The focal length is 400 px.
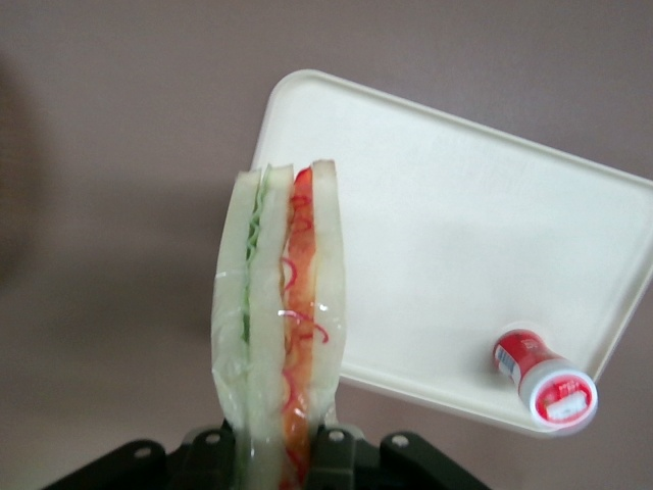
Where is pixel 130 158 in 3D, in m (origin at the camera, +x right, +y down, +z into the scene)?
(-0.182, -0.084, 0.360)

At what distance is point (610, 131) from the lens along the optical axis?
1.132ft

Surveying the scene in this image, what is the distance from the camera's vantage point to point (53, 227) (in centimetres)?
37.5

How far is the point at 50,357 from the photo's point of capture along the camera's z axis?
1.327ft

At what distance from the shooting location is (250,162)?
1.176 feet

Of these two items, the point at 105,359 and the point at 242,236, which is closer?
the point at 242,236

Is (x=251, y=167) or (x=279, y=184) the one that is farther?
(x=251, y=167)

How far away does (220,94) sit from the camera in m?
0.35

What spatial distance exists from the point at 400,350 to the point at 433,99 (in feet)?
0.78

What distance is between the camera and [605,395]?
0.40 m

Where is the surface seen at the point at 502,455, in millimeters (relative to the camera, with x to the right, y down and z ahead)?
(184, 218, 417)

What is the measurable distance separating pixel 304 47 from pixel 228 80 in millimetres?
72

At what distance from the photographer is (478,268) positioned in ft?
1.23

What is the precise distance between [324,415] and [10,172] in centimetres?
39.9

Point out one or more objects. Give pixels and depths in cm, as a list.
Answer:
- sandwich (280, 326): 13.2 cm
- tray (449, 265): 37.4 cm

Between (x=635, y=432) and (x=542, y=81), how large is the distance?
0.37m

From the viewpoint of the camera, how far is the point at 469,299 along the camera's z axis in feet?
1.25

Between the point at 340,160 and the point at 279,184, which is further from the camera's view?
the point at 340,160
